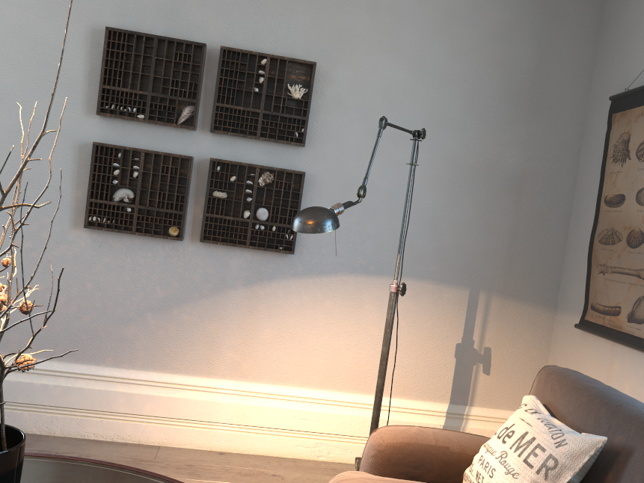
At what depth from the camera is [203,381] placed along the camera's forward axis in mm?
3338

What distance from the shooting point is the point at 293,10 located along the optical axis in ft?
10.9

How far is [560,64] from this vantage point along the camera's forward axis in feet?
11.3

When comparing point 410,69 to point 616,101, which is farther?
point 410,69

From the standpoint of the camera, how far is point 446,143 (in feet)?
11.2

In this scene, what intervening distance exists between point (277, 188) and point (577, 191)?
61.9 inches

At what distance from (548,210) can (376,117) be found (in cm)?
104

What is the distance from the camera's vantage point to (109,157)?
3.19 meters

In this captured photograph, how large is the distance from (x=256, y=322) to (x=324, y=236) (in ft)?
1.82

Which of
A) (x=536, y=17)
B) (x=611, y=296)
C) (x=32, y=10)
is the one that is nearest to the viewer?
(x=611, y=296)

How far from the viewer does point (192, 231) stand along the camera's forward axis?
332 centimetres

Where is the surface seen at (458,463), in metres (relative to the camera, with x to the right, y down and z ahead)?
(0.45, 0.74, 2.18)

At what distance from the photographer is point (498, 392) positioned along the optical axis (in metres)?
3.50

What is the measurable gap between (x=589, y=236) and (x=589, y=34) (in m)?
1.08

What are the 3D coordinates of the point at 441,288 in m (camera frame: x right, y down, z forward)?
(0.63, 0.24, 3.45)

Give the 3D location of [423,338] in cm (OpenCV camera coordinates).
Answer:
(53, 51, 345)

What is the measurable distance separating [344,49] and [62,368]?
6.90ft

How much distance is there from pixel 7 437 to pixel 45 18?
99.7 inches

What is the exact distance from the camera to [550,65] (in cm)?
345

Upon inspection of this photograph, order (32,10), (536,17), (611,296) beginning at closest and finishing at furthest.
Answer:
(611,296)
(32,10)
(536,17)

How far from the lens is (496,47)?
3.42m

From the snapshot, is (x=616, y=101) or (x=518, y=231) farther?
(x=518, y=231)

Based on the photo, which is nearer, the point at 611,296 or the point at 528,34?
the point at 611,296
